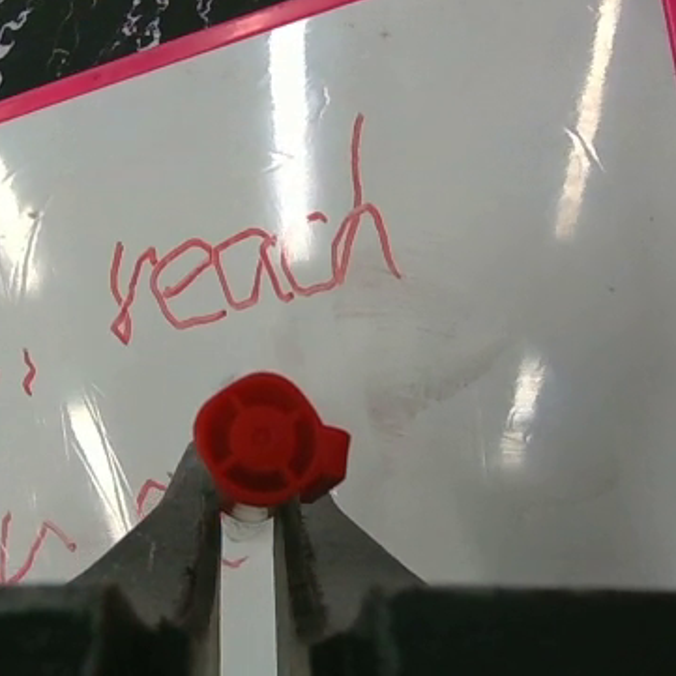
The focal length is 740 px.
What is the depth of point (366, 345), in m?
0.212
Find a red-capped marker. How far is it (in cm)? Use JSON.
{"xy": [266, 448], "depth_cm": 8.6}
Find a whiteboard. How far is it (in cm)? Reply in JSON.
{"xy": [416, 188], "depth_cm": 20.2}
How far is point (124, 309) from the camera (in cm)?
22.6
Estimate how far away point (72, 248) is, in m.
0.227
